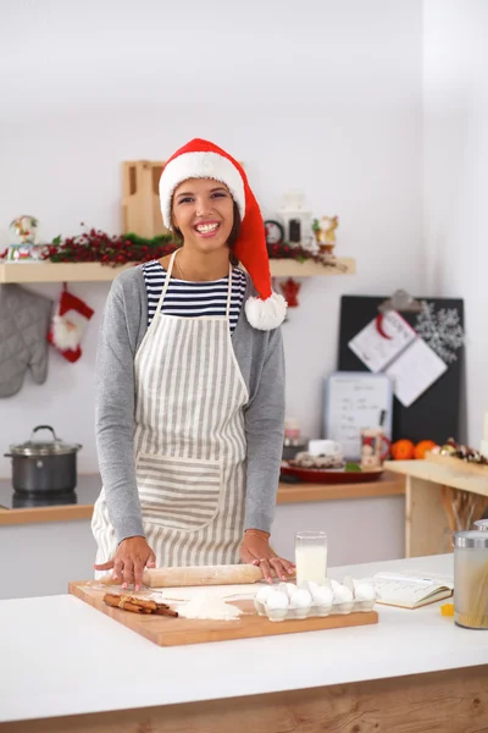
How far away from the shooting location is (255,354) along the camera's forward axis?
243cm

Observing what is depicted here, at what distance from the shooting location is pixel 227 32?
161 inches

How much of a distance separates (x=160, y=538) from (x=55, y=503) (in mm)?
1166

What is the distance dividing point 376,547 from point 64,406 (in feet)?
3.91

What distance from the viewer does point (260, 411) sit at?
2.40 m

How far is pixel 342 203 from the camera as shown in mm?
4309

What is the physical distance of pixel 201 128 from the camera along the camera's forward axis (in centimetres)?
410

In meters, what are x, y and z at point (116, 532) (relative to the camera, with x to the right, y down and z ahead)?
(-0.25, 0.32, 2.20)

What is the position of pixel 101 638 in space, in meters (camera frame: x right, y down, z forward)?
(-0.22, 0.42, 1.75)

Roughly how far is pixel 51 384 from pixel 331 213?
1250 millimetres

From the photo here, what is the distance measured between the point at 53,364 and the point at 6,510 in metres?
0.72

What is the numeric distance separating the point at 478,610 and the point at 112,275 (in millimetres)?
2172

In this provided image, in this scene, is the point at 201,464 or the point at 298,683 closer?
the point at 298,683

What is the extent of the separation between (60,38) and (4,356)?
3.65 feet

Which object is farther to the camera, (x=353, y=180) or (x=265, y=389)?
(x=353, y=180)

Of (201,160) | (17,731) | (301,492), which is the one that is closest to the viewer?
(17,731)

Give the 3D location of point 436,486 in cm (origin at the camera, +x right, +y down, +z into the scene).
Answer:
(64, 40, 372)

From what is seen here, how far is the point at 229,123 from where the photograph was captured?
4129mm

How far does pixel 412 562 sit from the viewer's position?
232 centimetres

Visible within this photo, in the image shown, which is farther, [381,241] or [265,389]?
[381,241]

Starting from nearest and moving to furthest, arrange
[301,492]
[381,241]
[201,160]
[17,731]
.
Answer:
1. [17,731]
2. [201,160]
3. [301,492]
4. [381,241]

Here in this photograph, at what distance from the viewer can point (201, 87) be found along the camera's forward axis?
4.09m

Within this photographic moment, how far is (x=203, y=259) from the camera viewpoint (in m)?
2.38
